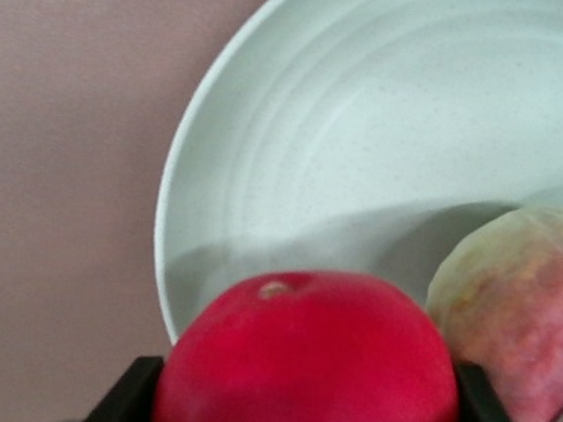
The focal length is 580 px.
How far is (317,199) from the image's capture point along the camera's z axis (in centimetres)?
20.0

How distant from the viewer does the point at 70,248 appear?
225 millimetres

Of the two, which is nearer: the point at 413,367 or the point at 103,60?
the point at 413,367

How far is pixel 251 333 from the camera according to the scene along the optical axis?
0.14 m

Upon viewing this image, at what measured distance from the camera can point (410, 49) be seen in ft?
0.59

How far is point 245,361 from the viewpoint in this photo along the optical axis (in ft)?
0.43

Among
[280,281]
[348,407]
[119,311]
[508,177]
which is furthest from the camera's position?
[119,311]

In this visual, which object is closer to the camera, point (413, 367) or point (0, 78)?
point (413, 367)

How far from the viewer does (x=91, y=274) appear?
8.98 inches

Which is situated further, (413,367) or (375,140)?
(375,140)

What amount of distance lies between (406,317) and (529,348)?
0.04 meters

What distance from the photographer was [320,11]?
17.4 centimetres

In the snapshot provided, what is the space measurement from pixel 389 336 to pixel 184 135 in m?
0.09

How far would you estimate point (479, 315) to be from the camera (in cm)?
16.6

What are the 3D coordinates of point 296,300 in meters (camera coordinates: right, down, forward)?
(0.004, 0.021, 0.141)

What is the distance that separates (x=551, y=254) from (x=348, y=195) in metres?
0.07

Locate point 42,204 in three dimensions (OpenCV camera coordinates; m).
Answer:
(-0.086, -0.003, 0.220)

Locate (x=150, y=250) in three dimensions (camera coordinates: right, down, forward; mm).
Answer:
(-48, 14, 222)

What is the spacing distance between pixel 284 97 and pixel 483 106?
0.07 m

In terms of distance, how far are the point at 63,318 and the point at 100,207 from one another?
5.1 centimetres

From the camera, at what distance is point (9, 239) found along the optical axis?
22.7 centimetres

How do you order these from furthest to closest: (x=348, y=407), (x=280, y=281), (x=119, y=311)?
1. (x=119, y=311)
2. (x=280, y=281)
3. (x=348, y=407)

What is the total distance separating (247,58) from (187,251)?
0.07 m
